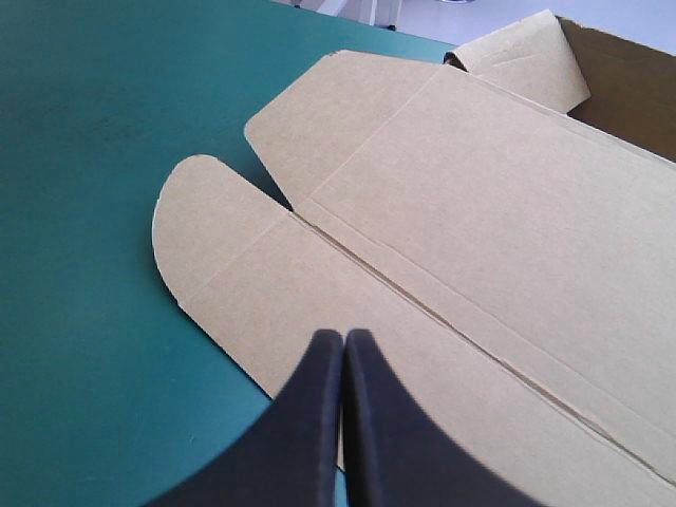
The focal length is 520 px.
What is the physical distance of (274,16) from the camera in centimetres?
66.9

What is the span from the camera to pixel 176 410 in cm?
27.3

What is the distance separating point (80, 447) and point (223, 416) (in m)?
0.068

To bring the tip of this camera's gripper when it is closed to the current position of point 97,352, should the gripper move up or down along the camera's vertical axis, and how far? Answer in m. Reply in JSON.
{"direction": "down", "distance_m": 0.036}

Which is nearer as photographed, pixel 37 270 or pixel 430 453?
pixel 430 453

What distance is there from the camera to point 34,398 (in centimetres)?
26.9

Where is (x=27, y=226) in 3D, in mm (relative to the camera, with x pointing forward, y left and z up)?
(356, 209, 2)

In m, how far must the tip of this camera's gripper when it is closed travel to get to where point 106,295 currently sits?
0.246

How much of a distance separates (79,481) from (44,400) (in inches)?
1.92

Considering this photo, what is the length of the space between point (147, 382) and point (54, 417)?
0.045 meters

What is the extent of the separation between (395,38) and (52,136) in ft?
1.408

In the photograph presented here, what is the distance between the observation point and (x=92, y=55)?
535mm

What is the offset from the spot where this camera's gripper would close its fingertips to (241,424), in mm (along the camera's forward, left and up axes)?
(149, 51, -69)

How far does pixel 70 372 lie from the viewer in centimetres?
28.2

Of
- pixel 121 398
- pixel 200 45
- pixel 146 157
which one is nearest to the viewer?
pixel 121 398

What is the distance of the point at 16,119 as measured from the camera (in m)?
0.442

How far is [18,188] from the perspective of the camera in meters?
0.382

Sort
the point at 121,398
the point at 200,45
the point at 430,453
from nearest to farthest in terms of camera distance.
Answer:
the point at 430,453 < the point at 121,398 < the point at 200,45

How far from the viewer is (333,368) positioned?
98 millimetres

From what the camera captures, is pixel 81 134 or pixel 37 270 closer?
pixel 37 270

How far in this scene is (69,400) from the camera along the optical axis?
271mm

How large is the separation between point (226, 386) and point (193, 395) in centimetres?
1.8

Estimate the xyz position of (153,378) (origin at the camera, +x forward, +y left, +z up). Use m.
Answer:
(0.285, 0.099, -0.081)

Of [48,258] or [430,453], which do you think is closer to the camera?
[430,453]

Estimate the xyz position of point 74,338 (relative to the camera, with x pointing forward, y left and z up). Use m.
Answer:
(0.298, 0.148, -0.062)

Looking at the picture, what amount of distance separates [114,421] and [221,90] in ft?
1.155

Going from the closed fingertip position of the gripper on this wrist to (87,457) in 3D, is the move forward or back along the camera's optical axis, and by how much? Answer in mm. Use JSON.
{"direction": "forward", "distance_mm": 129}
